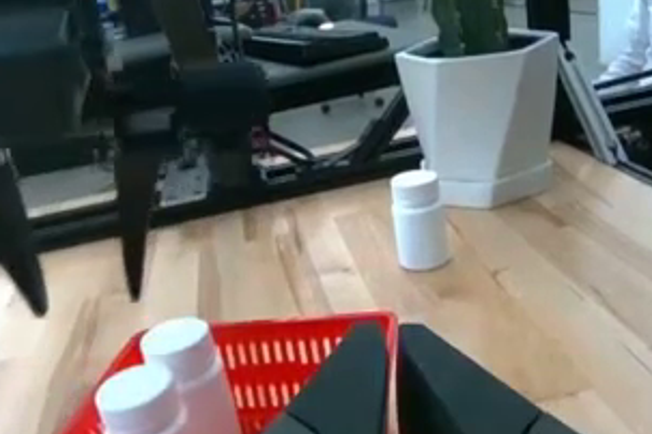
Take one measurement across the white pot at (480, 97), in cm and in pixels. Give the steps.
True size ~ 13.2 cm
Edges: (477, 56), (493, 208)
Size in the image = sqrt((493 - 477)**2 + (208 - 56)**2) = 153 px
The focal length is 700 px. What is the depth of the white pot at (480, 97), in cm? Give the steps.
Distance from the camera = focal length * true size / size in the image = 700 * 13.2 / 153 = 60.4 cm
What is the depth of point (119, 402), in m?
0.30
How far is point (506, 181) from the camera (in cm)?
60.6
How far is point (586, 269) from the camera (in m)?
0.49
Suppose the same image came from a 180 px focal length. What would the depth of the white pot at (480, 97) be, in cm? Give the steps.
Distance from the camera = focal length * true size / size in the image = 180 * 13.2 / 153 = 15.5 cm
